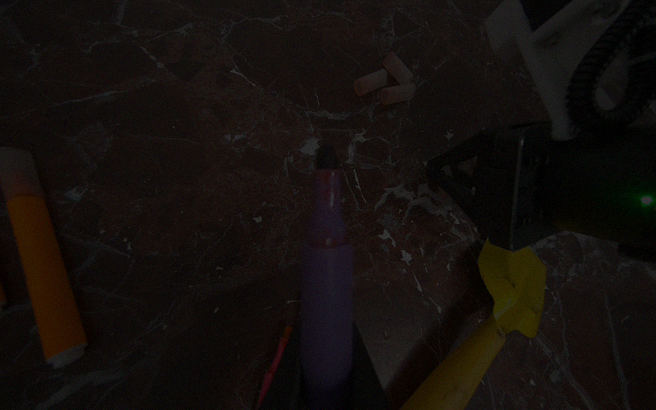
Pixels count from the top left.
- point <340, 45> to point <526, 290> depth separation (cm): 7.8
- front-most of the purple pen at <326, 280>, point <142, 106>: purple pen at <326, 280>
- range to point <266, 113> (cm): 21.2
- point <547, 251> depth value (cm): 23.3
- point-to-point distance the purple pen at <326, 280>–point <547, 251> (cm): 28.3
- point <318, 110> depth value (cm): 22.6
